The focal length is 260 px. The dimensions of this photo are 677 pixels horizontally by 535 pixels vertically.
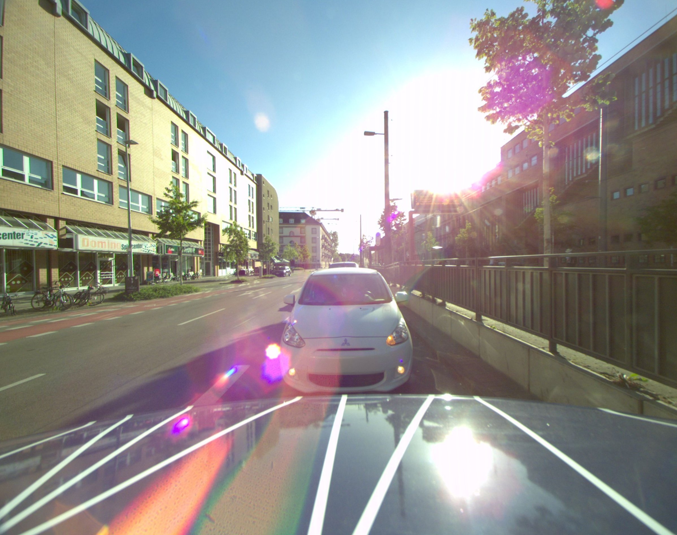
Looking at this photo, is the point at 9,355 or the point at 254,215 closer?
the point at 9,355

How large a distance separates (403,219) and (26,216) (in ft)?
73.9

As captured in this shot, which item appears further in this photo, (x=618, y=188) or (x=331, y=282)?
(x=618, y=188)

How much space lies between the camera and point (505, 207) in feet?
140

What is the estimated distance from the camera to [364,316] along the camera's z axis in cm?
343

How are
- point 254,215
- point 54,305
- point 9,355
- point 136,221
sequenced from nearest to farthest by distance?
point 9,355
point 54,305
point 136,221
point 254,215

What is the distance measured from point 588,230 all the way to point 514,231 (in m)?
14.7

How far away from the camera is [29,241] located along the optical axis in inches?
558

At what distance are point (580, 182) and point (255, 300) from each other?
133 ft

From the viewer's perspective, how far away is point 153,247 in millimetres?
22916

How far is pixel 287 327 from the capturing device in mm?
3357

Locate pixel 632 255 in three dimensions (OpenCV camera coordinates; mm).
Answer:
(27696, -1079, 23503)

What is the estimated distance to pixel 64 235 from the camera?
16505 millimetres

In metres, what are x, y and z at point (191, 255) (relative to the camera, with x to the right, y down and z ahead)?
(-16.08, -1.25, 28.55)

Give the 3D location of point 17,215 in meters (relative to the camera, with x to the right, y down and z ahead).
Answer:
(-17.84, -2.88, 14.81)

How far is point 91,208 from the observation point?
59.2 ft

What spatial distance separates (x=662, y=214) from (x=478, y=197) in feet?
117

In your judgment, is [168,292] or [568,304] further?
[168,292]

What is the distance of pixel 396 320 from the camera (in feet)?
11.7

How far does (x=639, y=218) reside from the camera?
2287 cm

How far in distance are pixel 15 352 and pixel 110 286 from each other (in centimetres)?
1789

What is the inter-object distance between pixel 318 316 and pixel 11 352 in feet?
24.2

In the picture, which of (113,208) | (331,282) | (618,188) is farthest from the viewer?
(618,188)
